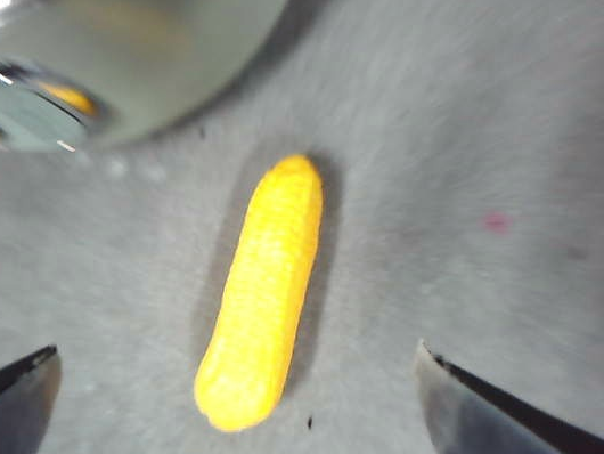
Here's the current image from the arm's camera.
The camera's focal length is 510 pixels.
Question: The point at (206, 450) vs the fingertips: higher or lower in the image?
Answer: lower

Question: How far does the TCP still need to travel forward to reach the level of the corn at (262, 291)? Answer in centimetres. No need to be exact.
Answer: roughly 10 centimetres

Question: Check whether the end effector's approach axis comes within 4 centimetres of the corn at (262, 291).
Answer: yes

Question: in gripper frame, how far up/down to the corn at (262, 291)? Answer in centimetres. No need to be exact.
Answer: down: 3 centimetres

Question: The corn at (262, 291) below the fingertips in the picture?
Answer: no

